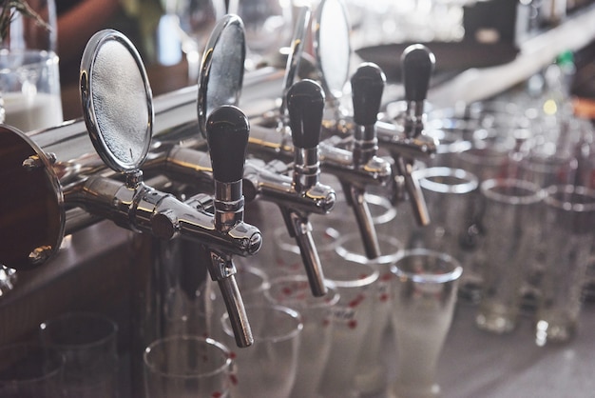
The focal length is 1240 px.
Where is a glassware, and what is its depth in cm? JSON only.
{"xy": [506, 248], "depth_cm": 174.4}
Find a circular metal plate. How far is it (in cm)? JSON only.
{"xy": [116, 100], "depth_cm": 106.0}
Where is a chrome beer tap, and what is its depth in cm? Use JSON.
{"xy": [149, 202], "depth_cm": 106.6}
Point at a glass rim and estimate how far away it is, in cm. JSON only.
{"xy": [188, 338], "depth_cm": 120.7}
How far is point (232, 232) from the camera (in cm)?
103.4
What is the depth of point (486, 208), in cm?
174.6
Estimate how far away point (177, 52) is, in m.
2.164
